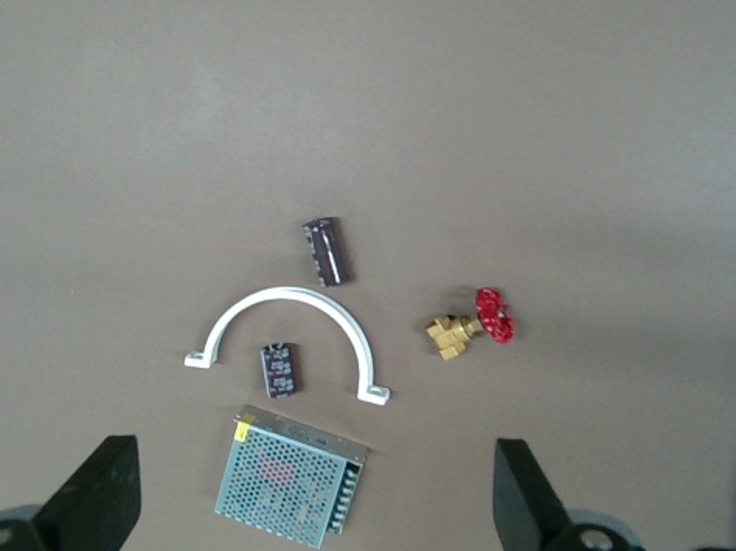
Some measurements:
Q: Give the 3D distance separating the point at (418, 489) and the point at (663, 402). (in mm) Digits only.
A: 245
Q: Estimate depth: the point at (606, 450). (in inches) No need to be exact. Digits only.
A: 23
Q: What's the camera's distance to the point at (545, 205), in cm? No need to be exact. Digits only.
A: 54
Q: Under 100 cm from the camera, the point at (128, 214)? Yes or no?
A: yes
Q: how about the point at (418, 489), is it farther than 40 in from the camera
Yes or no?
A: no
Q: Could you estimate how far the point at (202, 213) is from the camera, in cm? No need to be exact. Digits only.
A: 58
